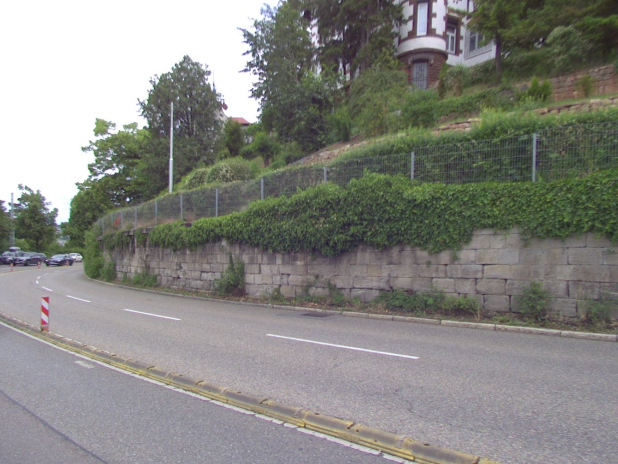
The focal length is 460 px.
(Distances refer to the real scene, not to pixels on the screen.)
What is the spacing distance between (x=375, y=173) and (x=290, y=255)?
11.0ft

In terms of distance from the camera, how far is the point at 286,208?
13.0 metres

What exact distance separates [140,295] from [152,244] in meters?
2.26

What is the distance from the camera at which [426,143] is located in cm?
1116

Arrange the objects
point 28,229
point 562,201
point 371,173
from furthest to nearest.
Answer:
point 28,229 > point 371,173 > point 562,201

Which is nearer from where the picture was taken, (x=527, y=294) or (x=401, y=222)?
(x=527, y=294)

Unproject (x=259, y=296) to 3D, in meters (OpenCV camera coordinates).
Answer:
(-1.52, 1.93, 14.03)

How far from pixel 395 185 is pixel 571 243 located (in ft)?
12.0

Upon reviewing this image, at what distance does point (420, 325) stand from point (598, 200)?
153 inches

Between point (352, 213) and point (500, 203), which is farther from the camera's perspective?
point (352, 213)

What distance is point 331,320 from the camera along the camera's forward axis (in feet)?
35.6

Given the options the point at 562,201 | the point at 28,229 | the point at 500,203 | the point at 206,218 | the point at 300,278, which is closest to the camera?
the point at 562,201

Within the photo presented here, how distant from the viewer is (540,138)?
9.65m

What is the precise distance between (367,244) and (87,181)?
42.0m

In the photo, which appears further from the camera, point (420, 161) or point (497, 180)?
point (420, 161)

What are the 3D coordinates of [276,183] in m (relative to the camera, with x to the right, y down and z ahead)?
(-1.05, -1.47, 14.38)

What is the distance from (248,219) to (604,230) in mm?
8953

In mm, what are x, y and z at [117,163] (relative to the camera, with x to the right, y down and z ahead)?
(-18576, -6432, 43625)

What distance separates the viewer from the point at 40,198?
6961cm

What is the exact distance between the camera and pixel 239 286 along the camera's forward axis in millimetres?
14407

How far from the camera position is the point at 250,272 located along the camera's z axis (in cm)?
1433

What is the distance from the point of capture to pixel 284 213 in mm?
12945

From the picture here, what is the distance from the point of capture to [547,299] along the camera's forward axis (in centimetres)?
894
